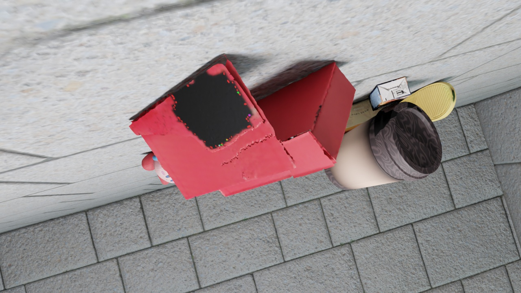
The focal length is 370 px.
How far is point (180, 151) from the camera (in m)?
0.620
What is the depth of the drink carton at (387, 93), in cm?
81.7
